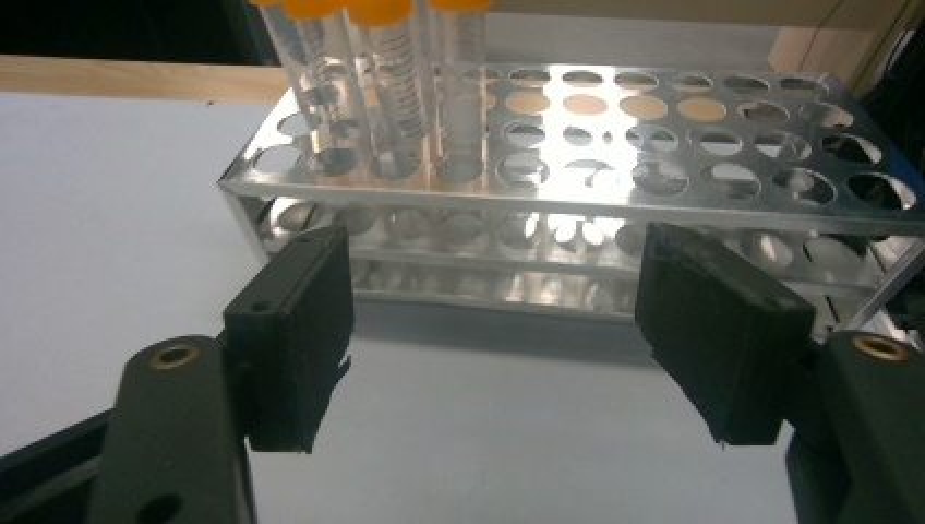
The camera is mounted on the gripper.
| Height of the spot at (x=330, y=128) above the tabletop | 7.7cm |
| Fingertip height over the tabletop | 8.8cm |
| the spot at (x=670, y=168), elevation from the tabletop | 7.3cm |
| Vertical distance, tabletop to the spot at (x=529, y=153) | 7.3cm |
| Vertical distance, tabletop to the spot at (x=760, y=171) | 7.4cm |
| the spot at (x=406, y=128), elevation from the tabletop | 7.8cm |
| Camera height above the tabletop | 17.7cm |
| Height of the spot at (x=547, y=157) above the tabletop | 7.4cm |
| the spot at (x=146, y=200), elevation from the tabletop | 0.0cm |
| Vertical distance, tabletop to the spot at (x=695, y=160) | 7.3cm |
